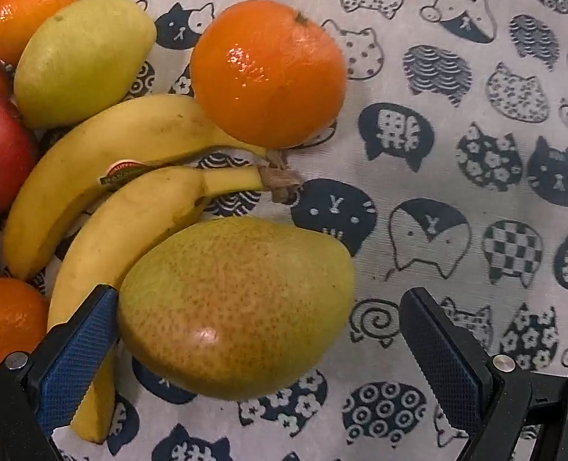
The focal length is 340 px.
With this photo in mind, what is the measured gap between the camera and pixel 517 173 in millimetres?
147

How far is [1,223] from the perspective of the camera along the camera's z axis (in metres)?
0.154

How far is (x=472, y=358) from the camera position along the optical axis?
0.243ft

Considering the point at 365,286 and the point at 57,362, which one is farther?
the point at 365,286

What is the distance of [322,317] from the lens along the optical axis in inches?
4.06

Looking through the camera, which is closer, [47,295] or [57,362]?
[57,362]

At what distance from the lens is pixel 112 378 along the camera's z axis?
0.441ft

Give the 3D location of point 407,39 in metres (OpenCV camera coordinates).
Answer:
(0.070, -0.103, 0.157)

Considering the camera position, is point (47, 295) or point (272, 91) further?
point (47, 295)

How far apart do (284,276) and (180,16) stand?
16.4 cm

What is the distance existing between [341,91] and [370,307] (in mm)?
95

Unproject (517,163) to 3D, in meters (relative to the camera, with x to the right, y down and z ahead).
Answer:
(0.126, -0.032, 0.148)

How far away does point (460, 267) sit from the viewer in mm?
149

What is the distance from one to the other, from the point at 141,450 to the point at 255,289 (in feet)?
0.363

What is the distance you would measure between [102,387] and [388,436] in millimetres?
134

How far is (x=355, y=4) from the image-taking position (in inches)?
6.20

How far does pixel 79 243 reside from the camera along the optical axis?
5.06 inches

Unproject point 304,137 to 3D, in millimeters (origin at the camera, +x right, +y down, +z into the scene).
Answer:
(8, -37, 130)

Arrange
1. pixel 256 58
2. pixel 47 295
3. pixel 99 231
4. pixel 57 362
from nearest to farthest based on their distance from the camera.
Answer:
pixel 57 362
pixel 256 58
pixel 99 231
pixel 47 295

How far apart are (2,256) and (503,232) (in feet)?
0.922

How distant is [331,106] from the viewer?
122 millimetres

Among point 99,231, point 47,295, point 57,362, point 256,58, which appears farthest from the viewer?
point 47,295

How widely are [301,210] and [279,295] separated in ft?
0.212
